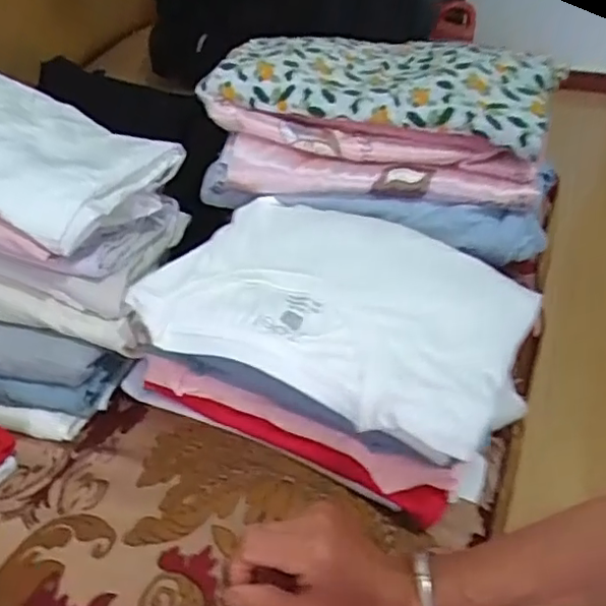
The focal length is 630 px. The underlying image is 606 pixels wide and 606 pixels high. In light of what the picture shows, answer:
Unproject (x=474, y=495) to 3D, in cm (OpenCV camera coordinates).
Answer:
(13.8, 15.5, 50.3)

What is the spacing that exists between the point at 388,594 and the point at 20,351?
1.165 ft

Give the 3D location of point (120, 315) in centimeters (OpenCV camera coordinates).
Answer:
(-15.9, 1.1, 54.5)

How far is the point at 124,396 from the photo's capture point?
1.860 feet

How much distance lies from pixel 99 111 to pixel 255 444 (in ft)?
1.715

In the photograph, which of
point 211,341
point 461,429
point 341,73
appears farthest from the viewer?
point 341,73

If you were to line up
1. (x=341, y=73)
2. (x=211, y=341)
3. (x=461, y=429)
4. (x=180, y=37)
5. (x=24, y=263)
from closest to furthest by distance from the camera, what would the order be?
(x=461, y=429) → (x=211, y=341) → (x=24, y=263) → (x=341, y=73) → (x=180, y=37)

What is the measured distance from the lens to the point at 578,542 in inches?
14.50

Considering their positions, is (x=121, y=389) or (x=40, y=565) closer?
(x=40, y=565)

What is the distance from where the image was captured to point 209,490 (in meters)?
0.459

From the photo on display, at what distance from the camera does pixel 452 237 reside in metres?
0.569

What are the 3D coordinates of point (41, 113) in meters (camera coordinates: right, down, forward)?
(-0.251, -0.182, 0.601)

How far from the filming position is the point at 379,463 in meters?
0.445

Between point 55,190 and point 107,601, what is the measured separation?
0.308 meters

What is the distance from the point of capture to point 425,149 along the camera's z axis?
0.566 metres

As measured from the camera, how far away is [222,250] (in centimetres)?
52.2

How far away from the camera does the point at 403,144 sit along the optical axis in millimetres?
567

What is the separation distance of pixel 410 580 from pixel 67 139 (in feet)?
1.566

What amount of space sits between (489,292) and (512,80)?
0.220 metres

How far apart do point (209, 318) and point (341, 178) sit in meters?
0.199

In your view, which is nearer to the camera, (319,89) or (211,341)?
(211,341)

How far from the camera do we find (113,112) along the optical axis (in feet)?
2.630

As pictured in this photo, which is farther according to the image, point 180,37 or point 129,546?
point 180,37
